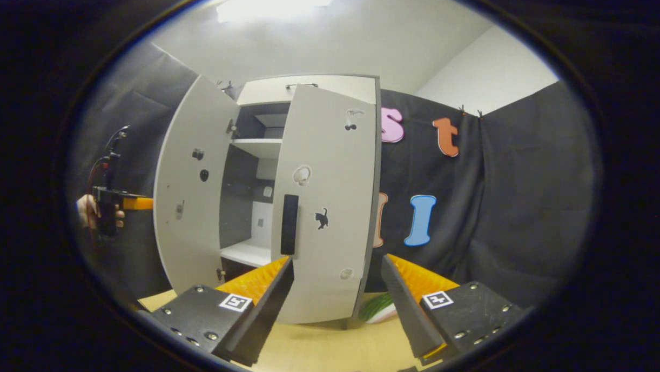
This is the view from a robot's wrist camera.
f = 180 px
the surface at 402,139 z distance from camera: 83.6 cm
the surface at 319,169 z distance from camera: 40.6 cm
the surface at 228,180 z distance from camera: 54.6 cm
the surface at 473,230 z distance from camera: 78.4 cm
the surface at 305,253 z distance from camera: 40.6 cm
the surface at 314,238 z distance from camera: 41.2 cm
